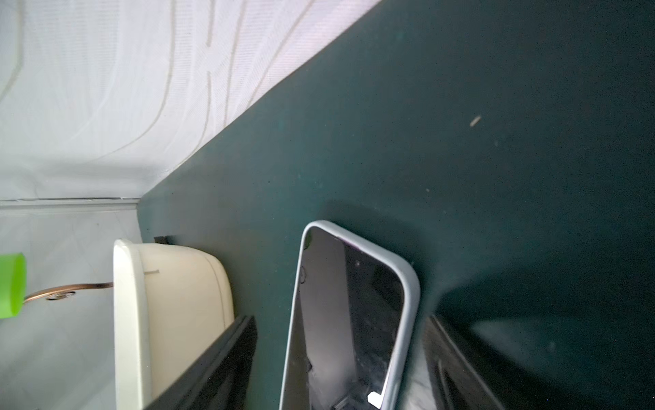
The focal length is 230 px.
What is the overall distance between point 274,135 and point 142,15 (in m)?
0.10

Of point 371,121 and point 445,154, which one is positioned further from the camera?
point 371,121

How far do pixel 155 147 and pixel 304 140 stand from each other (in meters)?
0.31

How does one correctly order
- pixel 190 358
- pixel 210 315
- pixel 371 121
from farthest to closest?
1. pixel 210 315
2. pixel 190 358
3. pixel 371 121

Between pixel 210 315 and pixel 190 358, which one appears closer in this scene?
pixel 190 358

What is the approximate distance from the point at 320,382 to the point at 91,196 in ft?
2.82

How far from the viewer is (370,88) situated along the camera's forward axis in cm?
12.2

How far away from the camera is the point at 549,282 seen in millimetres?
74

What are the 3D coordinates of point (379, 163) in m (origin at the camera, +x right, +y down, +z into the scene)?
(0.024, -0.018, 0.119)

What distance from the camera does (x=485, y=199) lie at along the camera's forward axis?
87mm

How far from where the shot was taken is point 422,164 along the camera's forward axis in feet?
0.34

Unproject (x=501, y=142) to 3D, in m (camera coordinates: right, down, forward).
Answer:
(0.061, -0.019, 0.084)

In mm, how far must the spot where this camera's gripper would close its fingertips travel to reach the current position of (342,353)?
41

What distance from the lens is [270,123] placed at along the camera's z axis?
0.19 meters

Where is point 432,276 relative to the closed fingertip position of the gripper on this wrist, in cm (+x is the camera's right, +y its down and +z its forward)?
(4.2, -2.0, 0.4)

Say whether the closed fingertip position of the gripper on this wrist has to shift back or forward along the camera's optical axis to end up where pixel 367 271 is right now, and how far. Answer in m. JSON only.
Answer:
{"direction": "forward", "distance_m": 0.019}

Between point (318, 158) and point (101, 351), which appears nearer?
point (318, 158)

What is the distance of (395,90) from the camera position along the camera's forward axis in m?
0.11

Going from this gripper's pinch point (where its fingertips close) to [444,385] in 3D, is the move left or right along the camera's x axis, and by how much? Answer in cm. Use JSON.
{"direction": "right", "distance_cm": 3.4}

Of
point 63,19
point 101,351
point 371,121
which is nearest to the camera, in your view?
point 371,121

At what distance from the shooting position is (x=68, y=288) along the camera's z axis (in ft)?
1.37

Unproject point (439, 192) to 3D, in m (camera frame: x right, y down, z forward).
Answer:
(0.045, -0.003, 0.099)

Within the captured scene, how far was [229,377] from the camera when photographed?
0.263 feet

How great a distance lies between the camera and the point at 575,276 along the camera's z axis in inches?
2.76

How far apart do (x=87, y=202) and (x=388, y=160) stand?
3.076ft

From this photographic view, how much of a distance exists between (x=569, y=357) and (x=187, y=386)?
0.373ft

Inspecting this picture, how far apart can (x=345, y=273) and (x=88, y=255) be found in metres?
0.93
